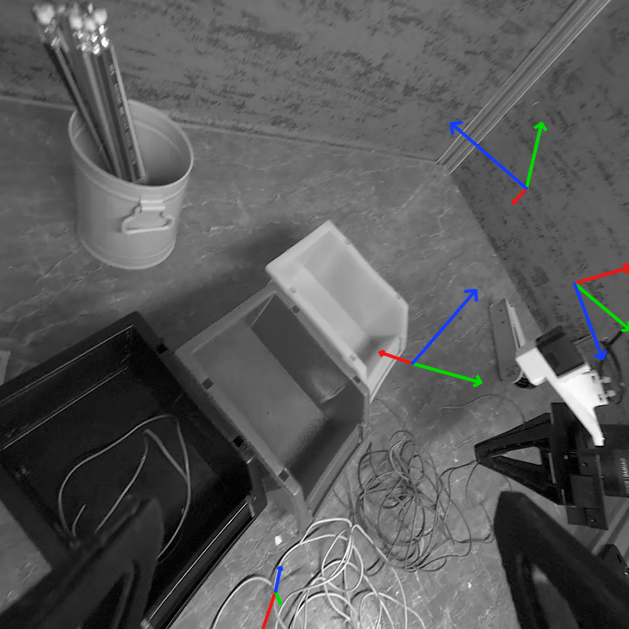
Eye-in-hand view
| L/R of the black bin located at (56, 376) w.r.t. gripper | left |
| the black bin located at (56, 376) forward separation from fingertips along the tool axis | 13.1 cm |
